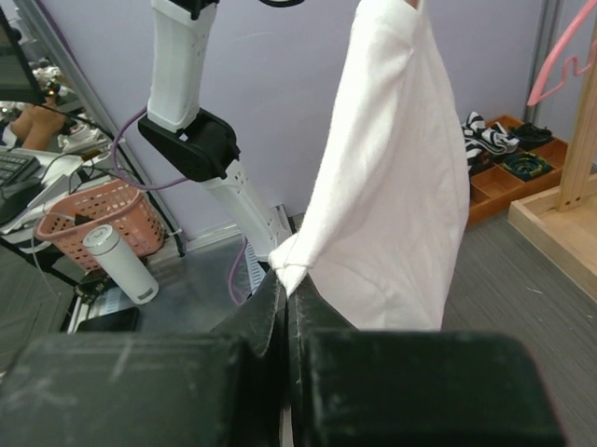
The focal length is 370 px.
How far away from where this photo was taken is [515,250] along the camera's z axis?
0.730m

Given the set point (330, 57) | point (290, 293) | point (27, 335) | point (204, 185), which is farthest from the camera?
point (27, 335)

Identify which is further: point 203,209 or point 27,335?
point 27,335

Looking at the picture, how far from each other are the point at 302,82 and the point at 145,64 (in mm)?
330

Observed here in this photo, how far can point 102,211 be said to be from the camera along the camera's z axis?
1074mm

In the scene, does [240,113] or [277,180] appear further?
[277,180]

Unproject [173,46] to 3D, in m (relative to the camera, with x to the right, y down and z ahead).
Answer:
(-0.141, -0.212, 0.424)

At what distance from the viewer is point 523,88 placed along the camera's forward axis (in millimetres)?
956

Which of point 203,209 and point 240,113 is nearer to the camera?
point 240,113

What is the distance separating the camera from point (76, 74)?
2.280 ft

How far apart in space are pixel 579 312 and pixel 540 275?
0.292ft

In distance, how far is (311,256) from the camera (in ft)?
0.422

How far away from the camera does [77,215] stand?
3.423 ft

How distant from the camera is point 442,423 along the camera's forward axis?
0.030 m

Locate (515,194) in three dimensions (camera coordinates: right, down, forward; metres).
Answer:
(0.485, -0.073, 0.793)

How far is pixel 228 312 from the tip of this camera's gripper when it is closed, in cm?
68.8

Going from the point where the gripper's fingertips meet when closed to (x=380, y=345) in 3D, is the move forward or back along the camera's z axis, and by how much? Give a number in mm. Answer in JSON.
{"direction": "back", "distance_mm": 115}

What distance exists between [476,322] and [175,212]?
0.735 meters

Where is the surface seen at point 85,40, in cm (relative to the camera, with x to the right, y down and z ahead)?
(-38.9, -35.0, 67.7)

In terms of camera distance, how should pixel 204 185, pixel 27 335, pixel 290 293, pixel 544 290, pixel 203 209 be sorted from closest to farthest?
1. pixel 290 293
2. pixel 204 185
3. pixel 544 290
4. pixel 203 209
5. pixel 27 335

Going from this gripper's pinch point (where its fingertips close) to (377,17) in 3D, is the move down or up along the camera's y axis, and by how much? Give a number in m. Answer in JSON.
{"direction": "up", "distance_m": 0.128}

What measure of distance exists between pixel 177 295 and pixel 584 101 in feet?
2.920

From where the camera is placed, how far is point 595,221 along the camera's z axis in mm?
723

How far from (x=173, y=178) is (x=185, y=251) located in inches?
8.14

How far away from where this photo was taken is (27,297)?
245.6 cm

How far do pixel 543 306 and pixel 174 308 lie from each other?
0.745 m

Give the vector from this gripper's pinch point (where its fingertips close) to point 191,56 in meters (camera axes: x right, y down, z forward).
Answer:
(-0.118, -0.221, 0.281)
